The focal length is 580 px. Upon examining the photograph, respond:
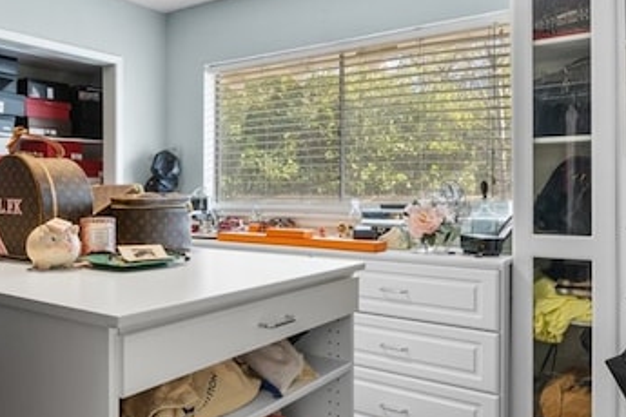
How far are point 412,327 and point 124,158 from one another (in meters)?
2.08

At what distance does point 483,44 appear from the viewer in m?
2.70

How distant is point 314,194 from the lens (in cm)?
319

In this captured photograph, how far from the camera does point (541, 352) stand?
2163 mm

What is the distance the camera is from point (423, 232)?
2.41 meters

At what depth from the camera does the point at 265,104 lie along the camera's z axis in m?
3.37

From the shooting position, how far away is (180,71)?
365cm

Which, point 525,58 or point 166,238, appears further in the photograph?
point 525,58

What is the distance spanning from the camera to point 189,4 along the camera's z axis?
3.52 m

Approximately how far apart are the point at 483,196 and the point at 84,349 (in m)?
2.11

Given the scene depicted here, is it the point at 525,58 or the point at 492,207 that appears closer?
the point at 525,58

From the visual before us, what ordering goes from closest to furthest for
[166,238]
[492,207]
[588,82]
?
[166,238] < [588,82] < [492,207]

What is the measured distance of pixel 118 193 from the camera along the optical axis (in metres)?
1.32

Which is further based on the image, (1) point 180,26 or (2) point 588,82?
(1) point 180,26

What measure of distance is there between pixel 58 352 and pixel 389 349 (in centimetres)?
168

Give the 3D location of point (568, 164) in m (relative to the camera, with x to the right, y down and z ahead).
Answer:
(0.87, -0.16, 2.09)

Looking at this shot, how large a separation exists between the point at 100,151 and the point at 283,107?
1199mm

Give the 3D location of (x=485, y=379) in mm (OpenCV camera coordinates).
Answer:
(596, 601, 2124)

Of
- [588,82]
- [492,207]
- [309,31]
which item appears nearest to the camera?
[588,82]

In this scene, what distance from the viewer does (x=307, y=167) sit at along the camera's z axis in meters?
3.21

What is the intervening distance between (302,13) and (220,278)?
7.82ft

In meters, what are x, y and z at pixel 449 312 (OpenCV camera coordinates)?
(0.49, 0.38, 2.18)

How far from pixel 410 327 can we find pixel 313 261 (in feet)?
3.47
